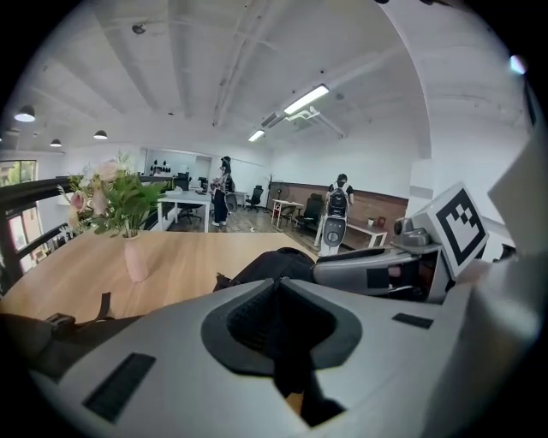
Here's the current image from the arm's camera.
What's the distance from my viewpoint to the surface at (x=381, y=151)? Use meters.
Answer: Around 2.02 meters
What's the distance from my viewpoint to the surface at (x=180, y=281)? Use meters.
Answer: Around 0.29 meters
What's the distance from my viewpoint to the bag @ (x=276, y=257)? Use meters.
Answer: Around 0.18 meters
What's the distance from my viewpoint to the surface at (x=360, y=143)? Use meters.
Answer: Around 2.40 meters
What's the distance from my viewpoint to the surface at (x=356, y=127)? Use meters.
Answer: Around 2.41 meters
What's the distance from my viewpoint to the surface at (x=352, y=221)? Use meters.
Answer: Around 2.42 meters
